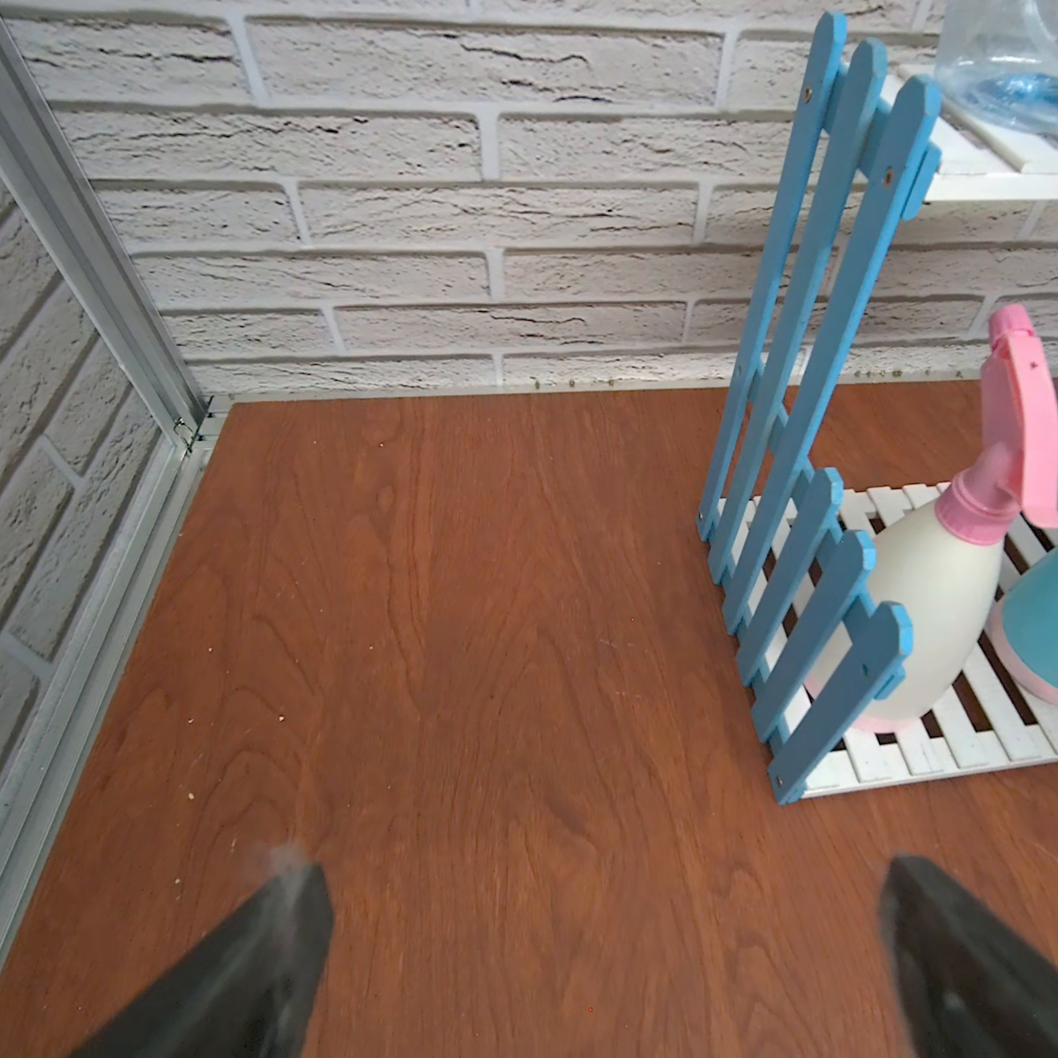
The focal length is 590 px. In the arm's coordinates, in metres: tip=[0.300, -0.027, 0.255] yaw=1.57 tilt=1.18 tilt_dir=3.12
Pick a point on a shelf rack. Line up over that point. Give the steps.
Shelf rack: at (909, 141)
Spot straight below the gripper: (588, 1021)
Offset right in the image ≈ 0.099 m
Offset up in the image ≈ 0.199 m
Image right, in the arm's axes = (cos(yaw), sin(yaw)) = (cos(1.57), sin(1.57)) = (0.001, 1.000)
Image up, in the arm's axes = (-sin(yaw), cos(yaw)) = (-1.000, 0.001)
Move = offset right × image right + offset up × image up = 0.099 × (0.001, 1.000) + 0.199 × (-1.000, 0.001) = (-0.199, 0.099) m
New position = tip + move = (0.300, -0.027) + (-0.199, 0.099) = (0.101, 0.072) m
Length of the move = √((-0.199)² + 0.099²) = 0.222 m
Already lined up (within 0.02 m)? 0.222 ≥ 0.02, so no
